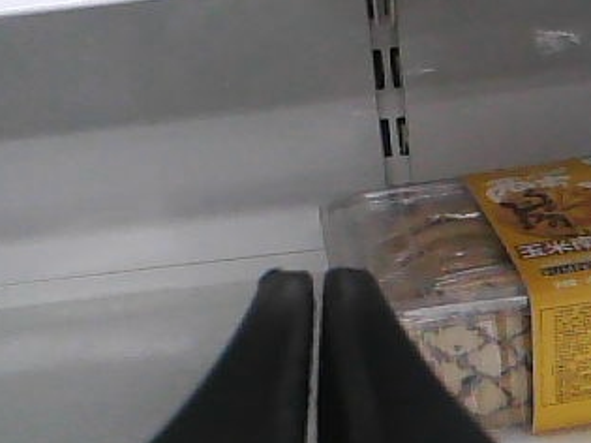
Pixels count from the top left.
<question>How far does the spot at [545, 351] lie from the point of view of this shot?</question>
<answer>0.44 metres</answer>
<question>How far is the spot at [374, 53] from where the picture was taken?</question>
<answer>0.61 metres</answer>
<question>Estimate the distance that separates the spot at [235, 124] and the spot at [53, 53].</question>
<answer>0.13 metres</answer>
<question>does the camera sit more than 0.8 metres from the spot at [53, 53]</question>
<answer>Nope</answer>
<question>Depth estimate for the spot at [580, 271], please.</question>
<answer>0.43 metres</answer>
